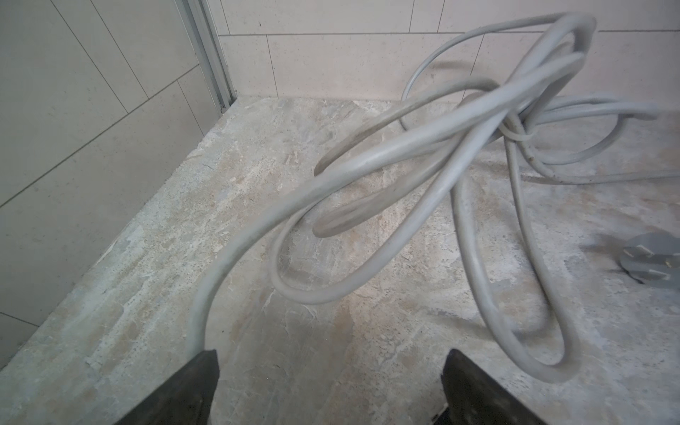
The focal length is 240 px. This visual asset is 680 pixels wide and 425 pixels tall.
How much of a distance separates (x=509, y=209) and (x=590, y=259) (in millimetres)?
60

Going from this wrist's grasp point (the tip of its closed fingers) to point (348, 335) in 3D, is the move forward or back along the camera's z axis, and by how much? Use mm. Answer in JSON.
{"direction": "forward", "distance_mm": 59}

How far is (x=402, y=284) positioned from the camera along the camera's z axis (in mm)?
171

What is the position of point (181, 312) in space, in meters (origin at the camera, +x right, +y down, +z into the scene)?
(-0.106, 0.059, 0.170)

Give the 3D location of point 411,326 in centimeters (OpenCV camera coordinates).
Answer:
(5.3, 6.3, 15.5)

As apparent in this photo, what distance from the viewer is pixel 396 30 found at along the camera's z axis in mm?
347

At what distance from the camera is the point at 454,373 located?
0.083 meters

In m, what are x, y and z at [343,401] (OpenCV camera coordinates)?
(0.008, 0.094, 0.134)

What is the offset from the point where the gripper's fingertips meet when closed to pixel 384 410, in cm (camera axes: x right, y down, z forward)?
(3.0, 4.6, 3.5)

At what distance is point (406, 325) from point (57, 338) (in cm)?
24.1

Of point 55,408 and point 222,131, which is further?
point 222,131

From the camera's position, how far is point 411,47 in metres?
0.356

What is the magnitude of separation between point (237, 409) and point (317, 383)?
0.047m

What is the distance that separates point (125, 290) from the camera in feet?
0.604

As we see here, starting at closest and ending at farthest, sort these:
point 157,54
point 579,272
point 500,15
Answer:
point 579,272, point 157,54, point 500,15

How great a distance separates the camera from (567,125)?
0.279 metres

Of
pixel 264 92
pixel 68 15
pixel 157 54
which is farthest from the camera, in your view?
pixel 264 92

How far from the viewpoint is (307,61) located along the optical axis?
0.387 m

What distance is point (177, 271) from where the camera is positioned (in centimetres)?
19.1

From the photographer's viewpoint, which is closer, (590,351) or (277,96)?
(590,351)

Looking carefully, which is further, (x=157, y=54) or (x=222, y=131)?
(x=222, y=131)

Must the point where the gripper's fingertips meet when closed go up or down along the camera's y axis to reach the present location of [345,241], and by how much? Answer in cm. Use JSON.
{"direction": "up", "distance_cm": 3.6}

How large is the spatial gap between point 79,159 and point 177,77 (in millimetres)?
149

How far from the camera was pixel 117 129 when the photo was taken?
0.243m

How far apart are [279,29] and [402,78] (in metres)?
0.204

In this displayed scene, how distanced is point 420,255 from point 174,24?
1.226 feet

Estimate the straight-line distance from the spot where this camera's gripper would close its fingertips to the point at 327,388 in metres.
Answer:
0.058
